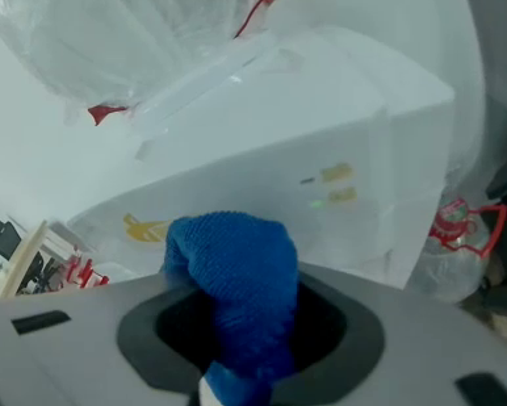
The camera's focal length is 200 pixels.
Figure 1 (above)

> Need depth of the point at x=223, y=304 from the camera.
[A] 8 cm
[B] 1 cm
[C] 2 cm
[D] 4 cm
[A] 8 cm
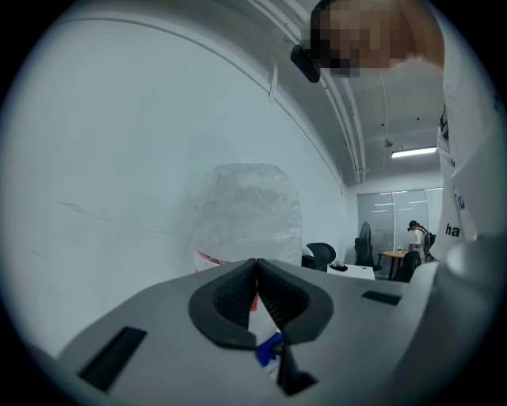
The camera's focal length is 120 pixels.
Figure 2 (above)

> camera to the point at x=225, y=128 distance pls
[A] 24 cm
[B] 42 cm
[B] 42 cm
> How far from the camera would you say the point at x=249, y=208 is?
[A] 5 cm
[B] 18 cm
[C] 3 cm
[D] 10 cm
[B] 18 cm
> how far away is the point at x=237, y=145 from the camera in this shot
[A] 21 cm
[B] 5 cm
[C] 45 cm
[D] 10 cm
[C] 45 cm
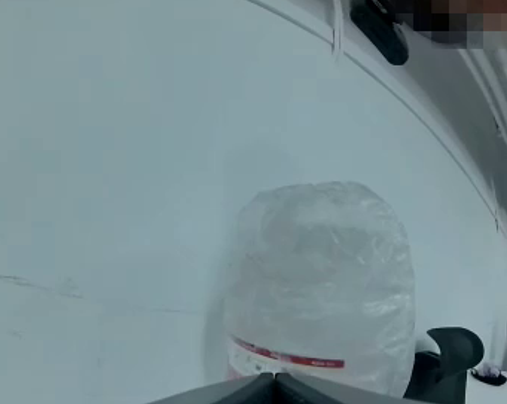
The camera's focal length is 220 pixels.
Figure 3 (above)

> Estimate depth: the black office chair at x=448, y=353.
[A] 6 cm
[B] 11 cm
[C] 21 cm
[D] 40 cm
[D] 40 cm
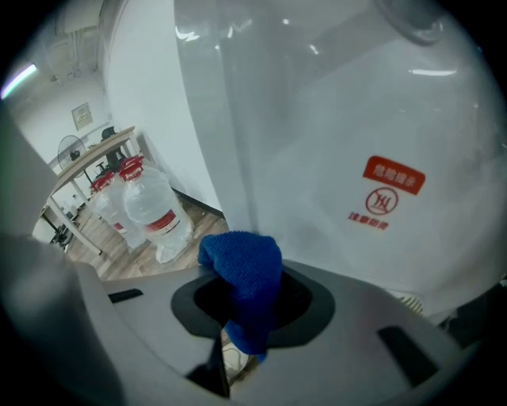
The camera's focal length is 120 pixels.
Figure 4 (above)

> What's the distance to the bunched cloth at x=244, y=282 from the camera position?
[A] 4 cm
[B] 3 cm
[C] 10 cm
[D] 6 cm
[D] 6 cm
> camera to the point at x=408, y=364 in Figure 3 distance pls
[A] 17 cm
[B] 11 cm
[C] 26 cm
[A] 17 cm
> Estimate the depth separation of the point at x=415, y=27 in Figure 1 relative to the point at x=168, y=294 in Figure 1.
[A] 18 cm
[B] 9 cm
[B] 9 cm
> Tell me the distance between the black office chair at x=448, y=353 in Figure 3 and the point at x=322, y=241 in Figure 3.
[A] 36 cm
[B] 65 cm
[B] 65 cm
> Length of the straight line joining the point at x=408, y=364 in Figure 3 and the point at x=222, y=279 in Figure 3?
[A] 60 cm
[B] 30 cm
[B] 30 cm
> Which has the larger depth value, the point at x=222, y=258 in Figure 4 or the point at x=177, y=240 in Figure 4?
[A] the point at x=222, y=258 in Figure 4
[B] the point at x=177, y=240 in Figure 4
[B] the point at x=177, y=240 in Figure 4
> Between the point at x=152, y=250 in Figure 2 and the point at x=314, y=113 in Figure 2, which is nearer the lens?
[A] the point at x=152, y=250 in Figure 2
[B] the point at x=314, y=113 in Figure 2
[A] the point at x=152, y=250 in Figure 2
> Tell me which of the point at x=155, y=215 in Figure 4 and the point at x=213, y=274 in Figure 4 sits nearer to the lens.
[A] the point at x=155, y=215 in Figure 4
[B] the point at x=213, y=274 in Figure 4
[B] the point at x=213, y=274 in Figure 4
